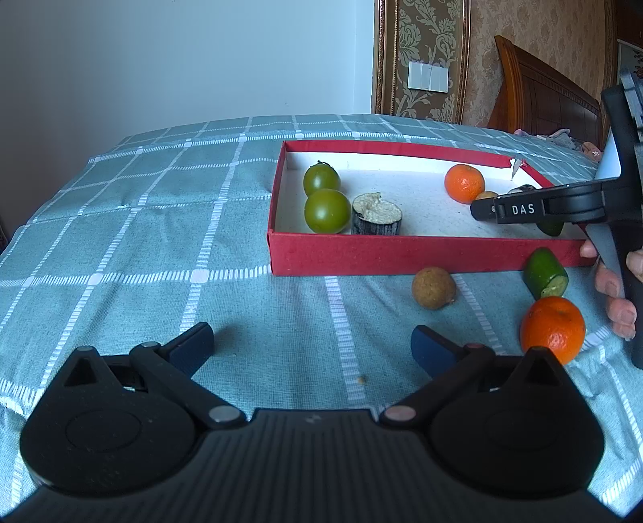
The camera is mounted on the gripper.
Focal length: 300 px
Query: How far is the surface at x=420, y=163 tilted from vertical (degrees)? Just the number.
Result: 23
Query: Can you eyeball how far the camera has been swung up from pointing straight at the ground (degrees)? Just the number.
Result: 50
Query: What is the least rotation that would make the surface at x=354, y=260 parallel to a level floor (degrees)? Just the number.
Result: 84
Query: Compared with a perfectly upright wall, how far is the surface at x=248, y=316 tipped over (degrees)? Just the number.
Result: 90
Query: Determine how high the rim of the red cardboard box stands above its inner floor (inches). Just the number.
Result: 1.2
